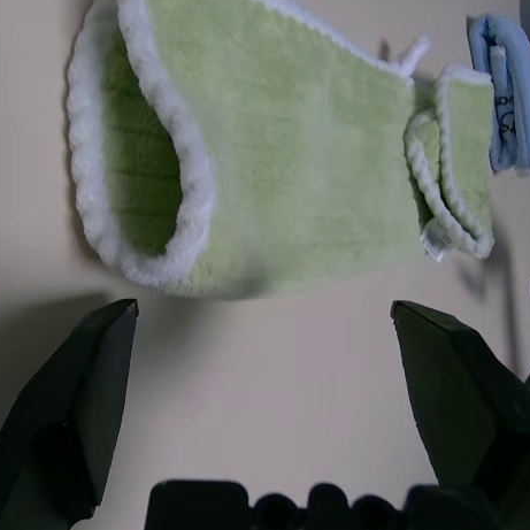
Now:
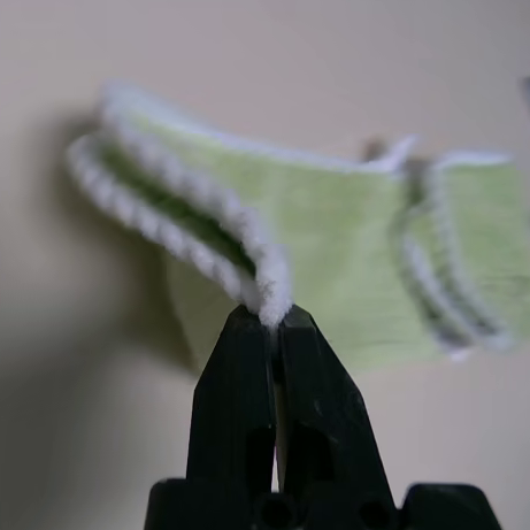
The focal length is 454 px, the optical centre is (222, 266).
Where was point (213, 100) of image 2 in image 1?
out of view
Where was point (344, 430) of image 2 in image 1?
on the gripper
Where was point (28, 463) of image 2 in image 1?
out of view
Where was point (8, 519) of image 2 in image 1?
out of view
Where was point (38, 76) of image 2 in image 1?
out of view
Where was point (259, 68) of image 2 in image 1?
out of view
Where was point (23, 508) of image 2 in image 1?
out of view
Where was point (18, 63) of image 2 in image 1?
out of view
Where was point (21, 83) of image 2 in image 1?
out of view
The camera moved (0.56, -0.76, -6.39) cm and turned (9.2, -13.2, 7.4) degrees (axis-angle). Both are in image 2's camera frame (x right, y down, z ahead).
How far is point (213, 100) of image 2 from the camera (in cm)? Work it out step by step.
In image 1: out of view, so can't triangulate
Depth: about 26.6 cm
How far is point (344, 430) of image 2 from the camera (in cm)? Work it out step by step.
In image 1: it moves with the camera, so can't triangulate
Depth: about 7.6 cm
